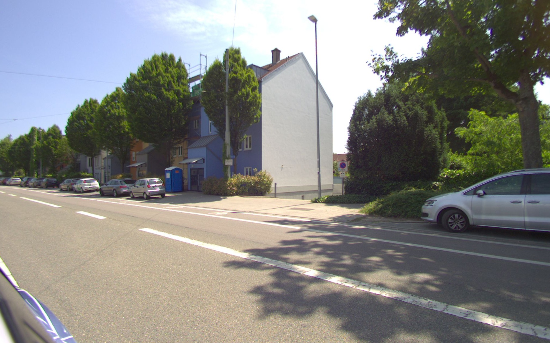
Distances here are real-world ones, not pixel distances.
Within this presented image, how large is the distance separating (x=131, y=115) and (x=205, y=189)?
1355 cm

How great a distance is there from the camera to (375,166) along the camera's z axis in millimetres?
15446

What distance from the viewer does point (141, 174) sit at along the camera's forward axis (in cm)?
3407

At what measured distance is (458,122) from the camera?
26554 millimetres

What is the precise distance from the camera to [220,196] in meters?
21.2

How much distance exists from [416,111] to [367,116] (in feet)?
7.80

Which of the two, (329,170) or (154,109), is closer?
(154,109)

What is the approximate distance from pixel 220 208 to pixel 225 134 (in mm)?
7732

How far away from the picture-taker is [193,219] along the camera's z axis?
9968 millimetres

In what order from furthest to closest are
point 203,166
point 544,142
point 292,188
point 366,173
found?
point 292,188 → point 203,166 → point 366,173 → point 544,142

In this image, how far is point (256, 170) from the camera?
77.0 ft

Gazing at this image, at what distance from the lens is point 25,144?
59.5 meters

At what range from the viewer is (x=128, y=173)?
135 ft

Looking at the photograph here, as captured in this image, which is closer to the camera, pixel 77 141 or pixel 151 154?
pixel 151 154

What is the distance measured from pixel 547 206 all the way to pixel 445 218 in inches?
86.2

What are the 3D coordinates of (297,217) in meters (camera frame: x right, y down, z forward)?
(0.88, 1.74, 11.26)

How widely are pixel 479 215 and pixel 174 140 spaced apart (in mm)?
26542

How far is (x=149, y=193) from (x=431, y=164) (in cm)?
1807

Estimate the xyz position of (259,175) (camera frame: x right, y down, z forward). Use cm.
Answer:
(-124, 31, 2311)

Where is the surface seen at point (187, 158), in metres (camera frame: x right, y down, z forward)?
(-8.11, -1.21, 26.52)

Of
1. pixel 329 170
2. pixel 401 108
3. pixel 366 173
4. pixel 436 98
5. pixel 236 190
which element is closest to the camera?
pixel 436 98

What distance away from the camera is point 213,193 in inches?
851

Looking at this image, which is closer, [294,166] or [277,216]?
[277,216]
